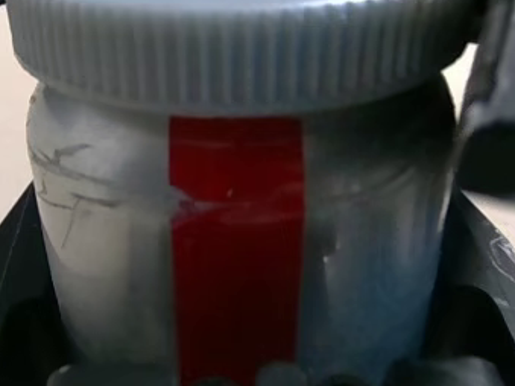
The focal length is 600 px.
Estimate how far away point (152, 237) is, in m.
0.07
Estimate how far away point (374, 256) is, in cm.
6.9
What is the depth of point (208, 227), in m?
0.06
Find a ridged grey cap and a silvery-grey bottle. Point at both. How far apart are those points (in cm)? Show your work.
Ridged grey cap: pixel (265, 11), depth ≈ 5.7 cm
Silvery-grey bottle: pixel (240, 123), depth ≈ 6.3 cm
Offset in the image plane ≈ 1.1 cm
Depth offset = 6.3 - 5.7 = 0.6 cm
Total distance = √(offset in the image plane² + depth offset²) = √(1.1² + 0.6²) = 1.3 cm
